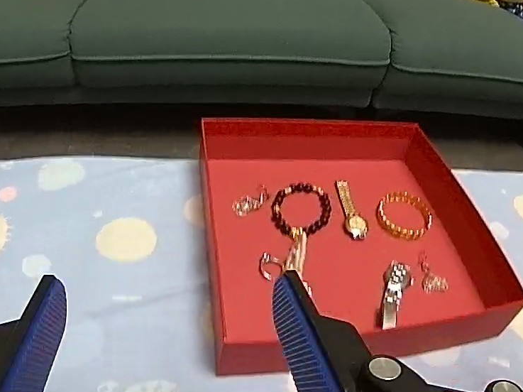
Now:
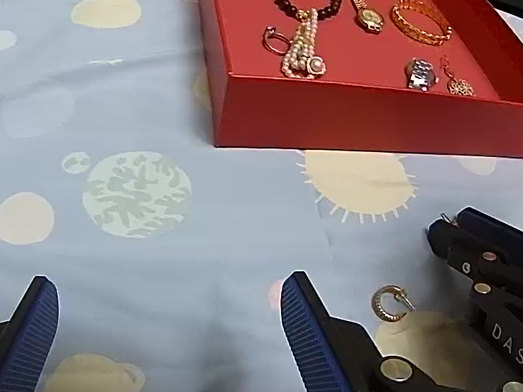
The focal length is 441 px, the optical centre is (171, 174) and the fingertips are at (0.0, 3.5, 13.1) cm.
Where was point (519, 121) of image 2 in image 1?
[481, 317]
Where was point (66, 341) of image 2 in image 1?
out of view
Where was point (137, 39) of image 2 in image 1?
[153, 272]
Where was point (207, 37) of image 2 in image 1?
[211, 271]
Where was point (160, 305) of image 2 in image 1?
out of view
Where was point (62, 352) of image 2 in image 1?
out of view
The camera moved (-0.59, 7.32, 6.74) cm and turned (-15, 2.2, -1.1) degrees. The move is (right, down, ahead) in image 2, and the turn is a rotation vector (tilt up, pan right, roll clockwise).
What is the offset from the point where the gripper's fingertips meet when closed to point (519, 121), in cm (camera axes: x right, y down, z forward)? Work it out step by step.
In image 1: (481, 317)
Lens distortion: too large to triangulate
Estimated depth ≈ 20.3 cm
Right of the camera ≈ 21.0 cm
Down from the camera ≈ -3.2 cm
From the fingertips = (right, down, depth) − fingertips = (21.0, -3.2, 20.3) − (0.0, 3.5, 13.1) = (21.0, -6.7, 7.2) cm
Between the fingers? no
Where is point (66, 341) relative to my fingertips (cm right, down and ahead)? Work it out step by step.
In image 1: out of view, so can't triangulate
Estimated depth ≈ 16.5 cm
Right of the camera ≈ -4.2 cm
Down from the camera ≈ 6.7 cm
From the fingertips = (right, down, depth) − fingertips = (-4.2, 6.7, 16.5) − (0.0, 3.5, 13.1) = (-4.2, 3.2, 3.4) cm
Between the fingers? no
